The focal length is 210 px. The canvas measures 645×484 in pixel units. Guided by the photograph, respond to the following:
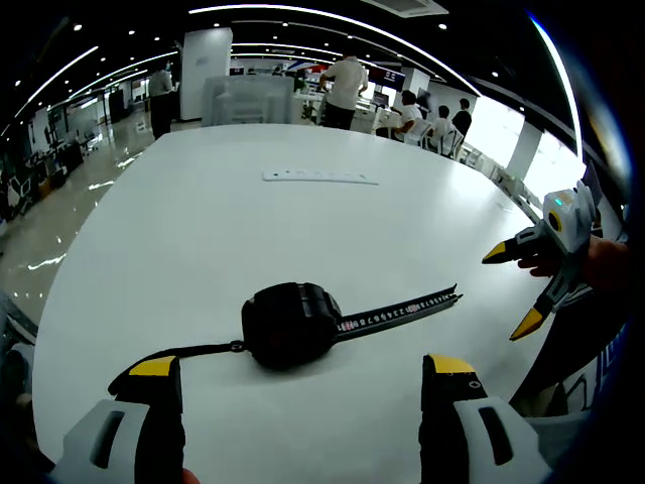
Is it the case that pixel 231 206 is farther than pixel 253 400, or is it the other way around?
pixel 231 206

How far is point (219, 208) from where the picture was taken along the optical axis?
351 mm

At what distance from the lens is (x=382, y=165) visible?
2.093 ft

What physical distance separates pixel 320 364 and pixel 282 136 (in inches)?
29.41

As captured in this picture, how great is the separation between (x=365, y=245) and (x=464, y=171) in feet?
3.859

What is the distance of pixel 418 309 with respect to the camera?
256 mm

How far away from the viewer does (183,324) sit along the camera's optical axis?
20.2cm

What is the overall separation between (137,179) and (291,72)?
6156 mm

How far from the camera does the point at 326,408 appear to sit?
0.553 ft

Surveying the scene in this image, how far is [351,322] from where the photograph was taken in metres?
0.233

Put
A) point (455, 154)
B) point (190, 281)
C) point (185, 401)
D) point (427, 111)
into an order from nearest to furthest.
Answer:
point (185, 401) → point (190, 281) → point (455, 154) → point (427, 111)

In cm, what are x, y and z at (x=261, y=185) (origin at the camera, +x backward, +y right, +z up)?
(-42.3, -10.4, 14.7)

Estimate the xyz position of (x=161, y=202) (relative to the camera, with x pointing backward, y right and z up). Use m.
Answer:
(-0.341, -0.297, 0.106)

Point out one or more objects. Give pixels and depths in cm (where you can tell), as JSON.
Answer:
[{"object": "white power strip", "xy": [319, 176], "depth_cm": 48.9}, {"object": "black tape measure", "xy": [292, 324], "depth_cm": 15.1}, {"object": "short strap", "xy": [175, 353]}]

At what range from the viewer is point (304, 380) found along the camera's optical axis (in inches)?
7.37

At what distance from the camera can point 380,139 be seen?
37.20 inches

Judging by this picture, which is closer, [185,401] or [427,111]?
[185,401]

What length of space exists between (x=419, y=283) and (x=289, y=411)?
25.6 cm
